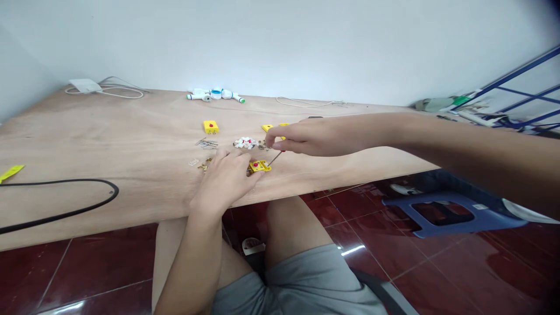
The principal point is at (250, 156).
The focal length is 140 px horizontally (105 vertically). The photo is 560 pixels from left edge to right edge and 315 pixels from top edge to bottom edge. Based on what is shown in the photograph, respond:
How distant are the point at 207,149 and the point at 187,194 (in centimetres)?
14.1

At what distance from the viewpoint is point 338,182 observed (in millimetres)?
326

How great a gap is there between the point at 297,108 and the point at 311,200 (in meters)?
0.850

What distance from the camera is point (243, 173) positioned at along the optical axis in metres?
0.222

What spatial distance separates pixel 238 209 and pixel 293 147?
42.03 inches

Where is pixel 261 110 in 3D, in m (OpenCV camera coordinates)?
(0.043, -0.233, 0.528)

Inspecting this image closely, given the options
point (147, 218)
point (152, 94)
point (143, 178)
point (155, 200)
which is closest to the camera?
point (147, 218)

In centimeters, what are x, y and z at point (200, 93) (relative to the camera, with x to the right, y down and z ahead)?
(-18.0, -30.0, 49.8)

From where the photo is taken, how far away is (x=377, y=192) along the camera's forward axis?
53.89 inches

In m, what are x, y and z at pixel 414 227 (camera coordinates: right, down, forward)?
(1.322, 0.756, 1.109)

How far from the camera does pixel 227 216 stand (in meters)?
1.124

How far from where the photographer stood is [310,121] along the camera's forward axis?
17.5cm

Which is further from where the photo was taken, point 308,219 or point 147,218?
point 308,219

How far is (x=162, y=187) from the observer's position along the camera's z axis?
0.250 metres

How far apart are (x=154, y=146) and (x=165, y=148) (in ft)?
0.095

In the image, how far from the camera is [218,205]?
0.190 m

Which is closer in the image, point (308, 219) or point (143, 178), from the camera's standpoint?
point (143, 178)

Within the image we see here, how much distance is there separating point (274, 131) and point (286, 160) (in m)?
0.167

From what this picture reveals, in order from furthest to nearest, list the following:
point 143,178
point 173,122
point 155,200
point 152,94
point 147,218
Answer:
point 152,94 → point 173,122 → point 143,178 → point 155,200 → point 147,218

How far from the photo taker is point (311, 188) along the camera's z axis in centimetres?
29.9

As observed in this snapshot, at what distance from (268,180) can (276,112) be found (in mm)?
383

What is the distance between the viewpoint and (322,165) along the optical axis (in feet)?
1.188
